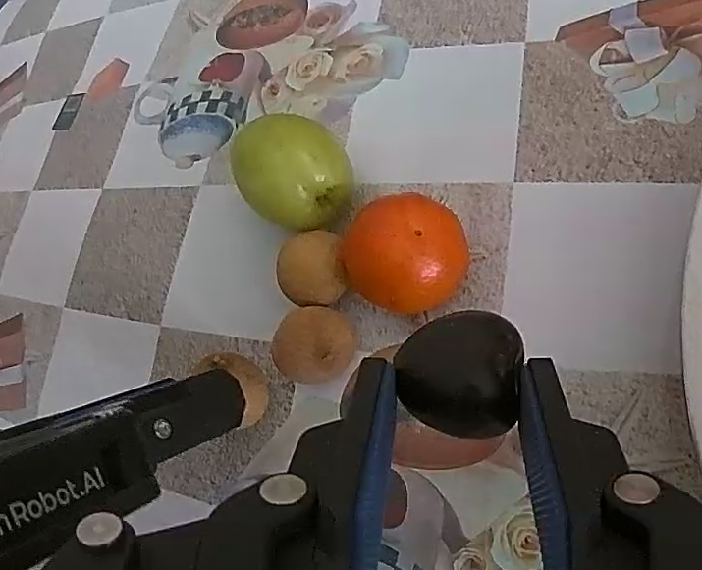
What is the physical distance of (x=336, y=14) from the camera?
252 millimetres

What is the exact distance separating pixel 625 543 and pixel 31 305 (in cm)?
28.5

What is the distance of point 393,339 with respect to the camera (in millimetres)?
193

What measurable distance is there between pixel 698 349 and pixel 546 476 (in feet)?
0.208

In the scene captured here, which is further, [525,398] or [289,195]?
[289,195]

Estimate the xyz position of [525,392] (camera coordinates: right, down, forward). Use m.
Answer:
(0.033, 0.021, 0.112)

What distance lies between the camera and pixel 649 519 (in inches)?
2.67

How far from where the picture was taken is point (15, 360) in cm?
26.8

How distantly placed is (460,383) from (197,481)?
126 mm

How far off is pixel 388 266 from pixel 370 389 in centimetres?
6.6

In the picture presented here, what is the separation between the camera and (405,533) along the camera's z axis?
0.556ft

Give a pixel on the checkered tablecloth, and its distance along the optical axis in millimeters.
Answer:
(600, 176), 179 millimeters

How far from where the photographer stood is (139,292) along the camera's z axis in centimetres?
24.4

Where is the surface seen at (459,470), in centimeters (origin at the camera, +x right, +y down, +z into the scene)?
(3.0, 5.5, 16.9)

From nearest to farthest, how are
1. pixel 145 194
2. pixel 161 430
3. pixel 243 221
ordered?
pixel 161 430
pixel 243 221
pixel 145 194

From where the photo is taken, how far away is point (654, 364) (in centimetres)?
15.6

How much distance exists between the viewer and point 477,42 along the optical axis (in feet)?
0.708

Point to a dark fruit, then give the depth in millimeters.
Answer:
(459, 372), 117 millimeters

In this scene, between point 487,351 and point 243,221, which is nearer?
point 487,351
